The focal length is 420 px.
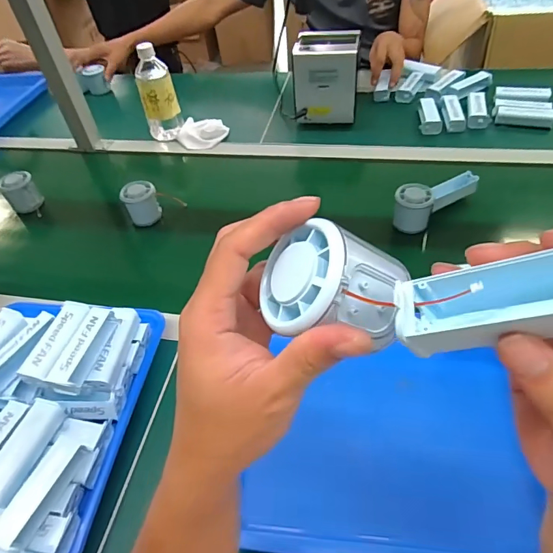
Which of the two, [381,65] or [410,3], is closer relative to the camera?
[381,65]

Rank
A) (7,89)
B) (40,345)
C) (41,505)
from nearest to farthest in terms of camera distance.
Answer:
(41,505) → (40,345) → (7,89)

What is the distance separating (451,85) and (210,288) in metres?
0.95

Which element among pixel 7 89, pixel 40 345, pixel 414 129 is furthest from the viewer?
pixel 7 89

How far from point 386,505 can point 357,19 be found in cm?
122.8

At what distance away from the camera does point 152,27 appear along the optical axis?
1.17m

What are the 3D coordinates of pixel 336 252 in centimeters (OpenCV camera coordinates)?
(2.6, -1.1, 18.4)

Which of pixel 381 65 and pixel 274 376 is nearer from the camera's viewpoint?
pixel 274 376

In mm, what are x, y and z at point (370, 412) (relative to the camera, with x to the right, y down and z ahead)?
(101, 146, 457)

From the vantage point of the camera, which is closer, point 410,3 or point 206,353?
point 206,353

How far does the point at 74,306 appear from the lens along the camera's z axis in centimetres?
51.9

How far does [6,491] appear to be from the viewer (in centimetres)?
41.1

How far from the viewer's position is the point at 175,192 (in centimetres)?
100.5

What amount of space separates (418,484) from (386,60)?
0.89 meters

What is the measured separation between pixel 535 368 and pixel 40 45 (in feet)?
3.02

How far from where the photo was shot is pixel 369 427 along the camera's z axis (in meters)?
0.45

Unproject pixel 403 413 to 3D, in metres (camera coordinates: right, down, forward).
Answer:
(0.132, 0.143, 0.443)

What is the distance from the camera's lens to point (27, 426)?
44.8 cm

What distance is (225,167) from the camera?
3.395 feet

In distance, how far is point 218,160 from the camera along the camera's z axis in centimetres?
102.7

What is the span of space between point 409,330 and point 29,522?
0.42m

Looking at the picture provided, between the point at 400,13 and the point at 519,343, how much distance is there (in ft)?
4.25

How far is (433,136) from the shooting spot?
2.864ft
